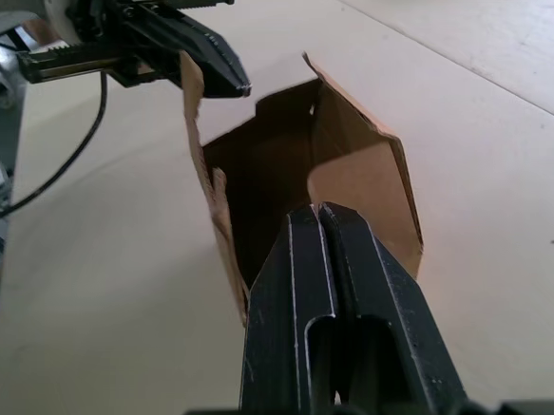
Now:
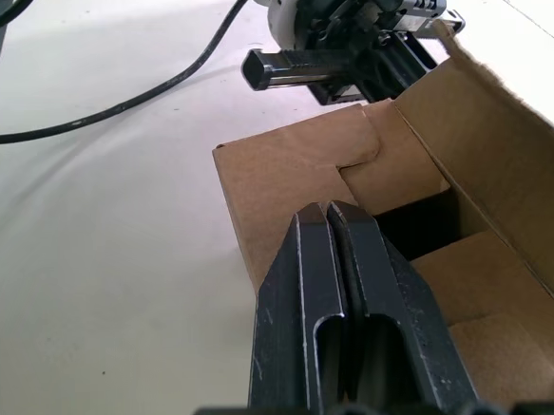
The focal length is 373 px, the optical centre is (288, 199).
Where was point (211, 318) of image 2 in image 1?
[191, 297]
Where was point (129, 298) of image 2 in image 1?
[134, 296]
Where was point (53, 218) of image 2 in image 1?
[77, 256]
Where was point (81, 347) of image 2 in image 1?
[104, 333]
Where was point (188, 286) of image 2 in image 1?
[174, 280]
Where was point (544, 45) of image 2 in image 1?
[435, 60]
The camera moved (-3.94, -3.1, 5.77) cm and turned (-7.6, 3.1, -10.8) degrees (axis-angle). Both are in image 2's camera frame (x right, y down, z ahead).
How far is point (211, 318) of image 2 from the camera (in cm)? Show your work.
In image 1: (191, 297)
Lens distortion: small
Without the rotation = (191, 297) rotated by (7.6, -3.1, 10.8) degrees = (160, 226)
Parallax in y = 226 − 318 = -92 px
Pixels from centre = 226 − 199 = 27 px
Depth = (focal length × move down − pixels from centre × move ahead) / parallax = (373 × (-3.1) − 27 × 5.77) / (-92) = (-1156.3 − 155.79) / (-92) = -1312.09 / (-92) = 14.3 cm
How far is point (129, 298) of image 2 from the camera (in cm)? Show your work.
In image 1: (134, 296)
Lens distortion: small
Without the rotation = (134, 296) rotated by (7.6, -3.1, 10.8) degrees = (102, 214)
Parallax in y = 214 − 298 = -84 px
Pixels from centre = 214 − 199 = 15 px
Depth = (focal length × move down − pixels from centre × move ahead) / parallax = (373 × (-3.1) − 15 × 5.77) / (-84) = (-1156.3 − 86.55) / (-84) = -1242.85 / (-84) = 14.8 cm
